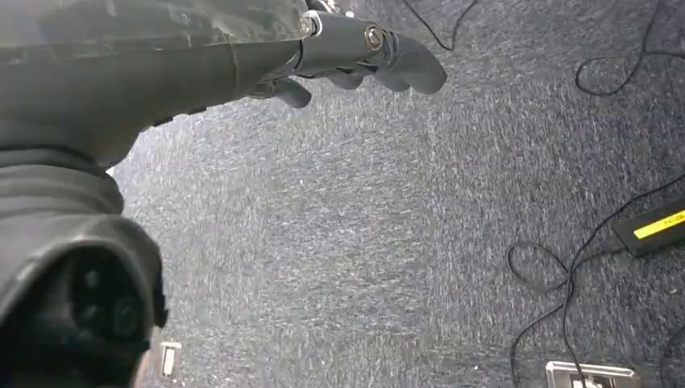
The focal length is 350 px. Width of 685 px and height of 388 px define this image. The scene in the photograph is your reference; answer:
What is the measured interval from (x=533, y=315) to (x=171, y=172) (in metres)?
1.105

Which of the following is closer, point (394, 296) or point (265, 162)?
point (394, 296)

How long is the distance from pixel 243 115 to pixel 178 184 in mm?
312

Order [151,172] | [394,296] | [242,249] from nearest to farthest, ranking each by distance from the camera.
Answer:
[394,296], [242,249], [151,172]

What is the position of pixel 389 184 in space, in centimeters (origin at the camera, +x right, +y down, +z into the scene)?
(9.5, -2.3, 79.0)

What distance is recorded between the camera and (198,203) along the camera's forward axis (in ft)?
3.421

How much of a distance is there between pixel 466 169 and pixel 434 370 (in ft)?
1.311

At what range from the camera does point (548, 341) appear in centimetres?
57.9

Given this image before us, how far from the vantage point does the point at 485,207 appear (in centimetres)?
68.7

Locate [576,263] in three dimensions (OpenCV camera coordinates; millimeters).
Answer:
(397, 120, 596)

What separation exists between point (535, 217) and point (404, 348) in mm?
354

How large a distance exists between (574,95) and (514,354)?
0.505 metres

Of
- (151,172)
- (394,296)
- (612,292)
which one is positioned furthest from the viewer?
(151,172)

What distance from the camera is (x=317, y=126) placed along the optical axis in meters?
0.937

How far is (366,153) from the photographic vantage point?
0.843m

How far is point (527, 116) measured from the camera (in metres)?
0.704

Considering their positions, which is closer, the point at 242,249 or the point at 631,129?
the point at 631,129

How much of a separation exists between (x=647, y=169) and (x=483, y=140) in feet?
0.912

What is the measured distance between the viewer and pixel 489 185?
2.285 feet

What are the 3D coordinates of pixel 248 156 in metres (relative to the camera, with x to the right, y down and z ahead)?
(-0.288, -0.112, 1.001)

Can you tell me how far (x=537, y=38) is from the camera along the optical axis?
74.4 cm

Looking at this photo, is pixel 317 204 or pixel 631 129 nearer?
pixel 631 129

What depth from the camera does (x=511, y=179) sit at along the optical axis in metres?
0.682
